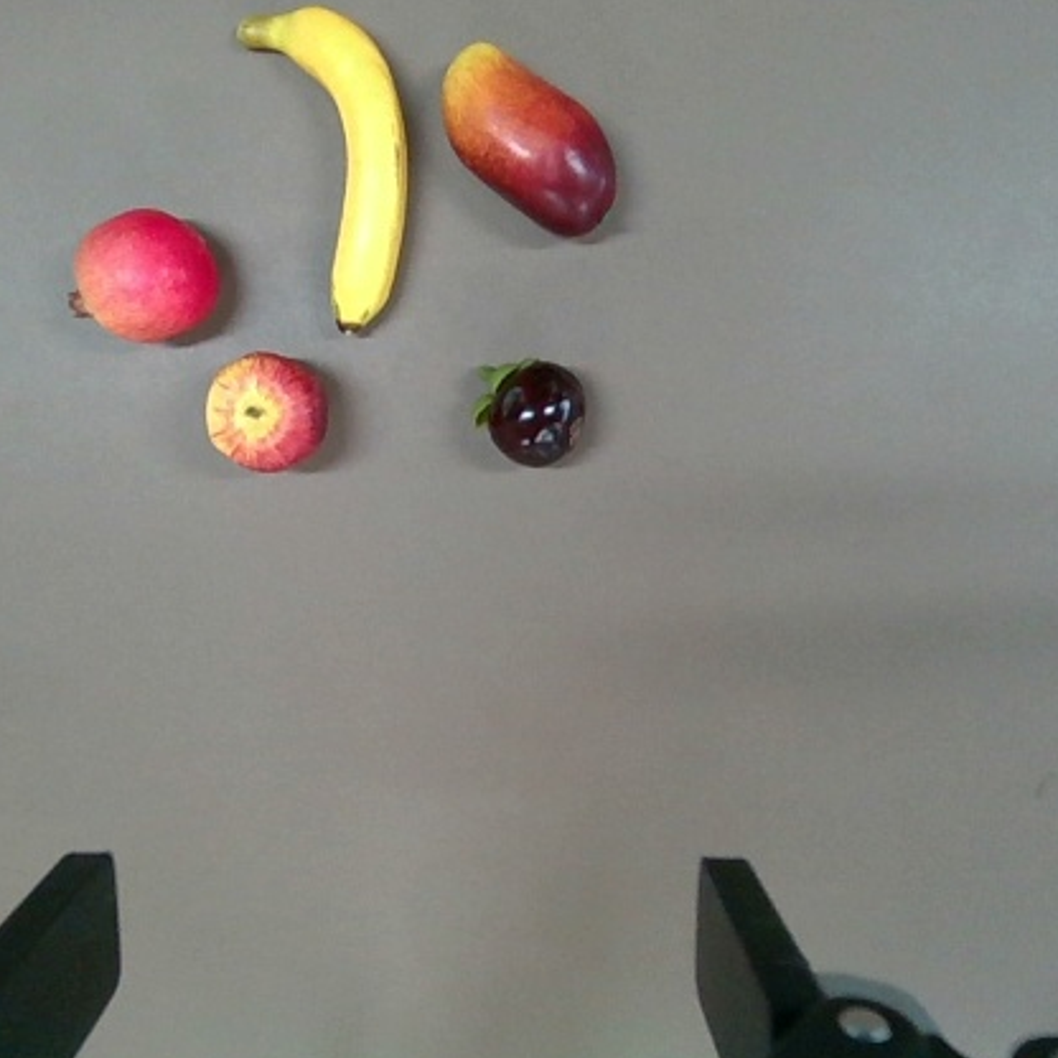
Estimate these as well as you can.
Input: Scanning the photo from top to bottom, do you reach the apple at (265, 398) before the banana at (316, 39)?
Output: no
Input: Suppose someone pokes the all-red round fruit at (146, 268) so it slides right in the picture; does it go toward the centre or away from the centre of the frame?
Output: toward the centre
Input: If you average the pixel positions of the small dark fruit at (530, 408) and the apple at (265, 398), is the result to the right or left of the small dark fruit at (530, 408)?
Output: left
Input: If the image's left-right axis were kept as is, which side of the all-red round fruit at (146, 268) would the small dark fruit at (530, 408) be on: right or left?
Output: right
